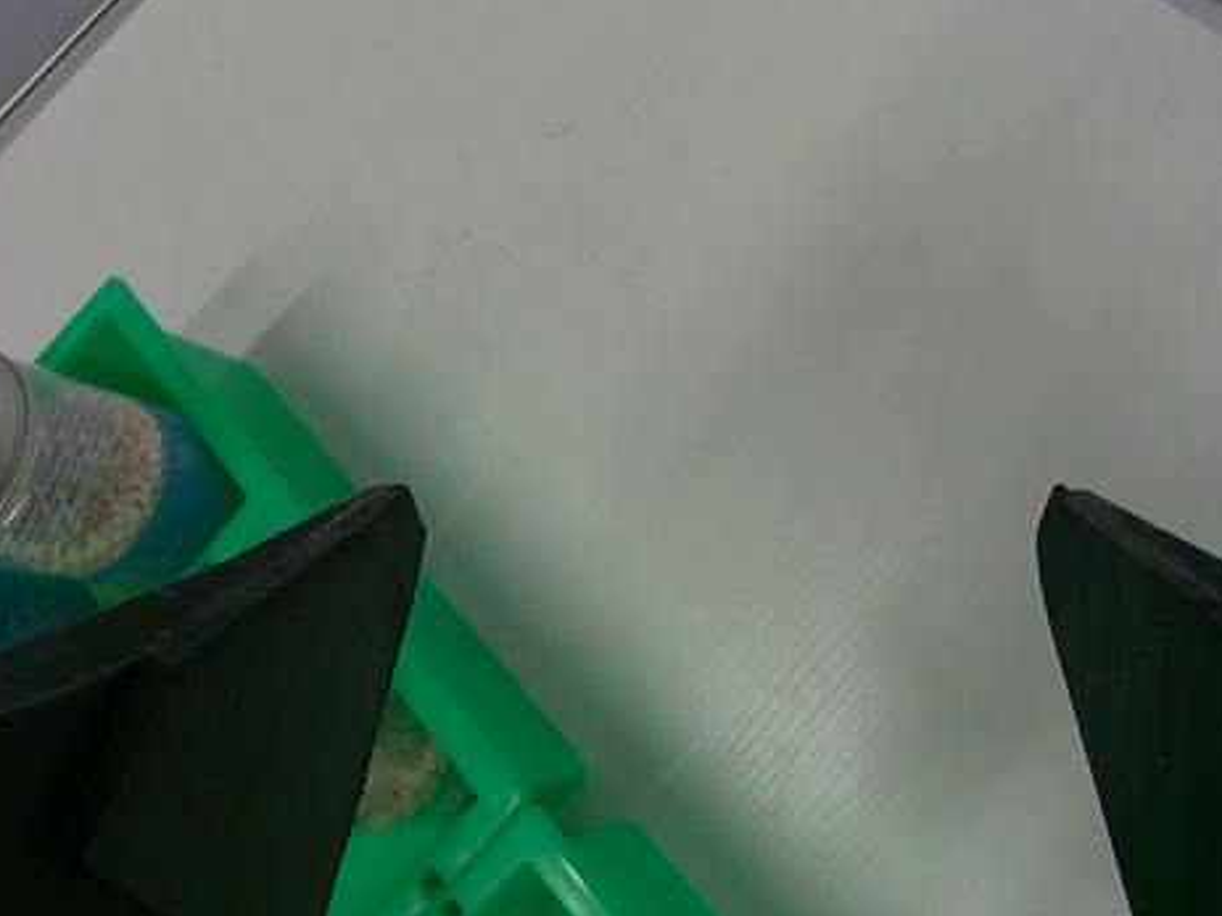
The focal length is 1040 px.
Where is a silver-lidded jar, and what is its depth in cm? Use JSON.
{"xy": [35, 471], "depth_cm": 27.8}
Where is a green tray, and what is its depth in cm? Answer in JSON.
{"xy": [515, 761], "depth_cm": 29.1}
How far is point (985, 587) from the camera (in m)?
0.33
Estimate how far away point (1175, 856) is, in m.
0.10
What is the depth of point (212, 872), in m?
0.09
